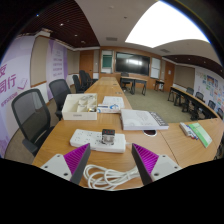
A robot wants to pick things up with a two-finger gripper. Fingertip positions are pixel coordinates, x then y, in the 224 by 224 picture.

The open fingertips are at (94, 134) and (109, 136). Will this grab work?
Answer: No

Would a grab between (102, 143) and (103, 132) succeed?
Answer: Yes

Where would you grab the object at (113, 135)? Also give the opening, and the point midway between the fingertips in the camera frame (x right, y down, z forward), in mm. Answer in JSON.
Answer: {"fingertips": [[100, 136], [115, 138]], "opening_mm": 57, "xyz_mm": [-15, 95, 307]}

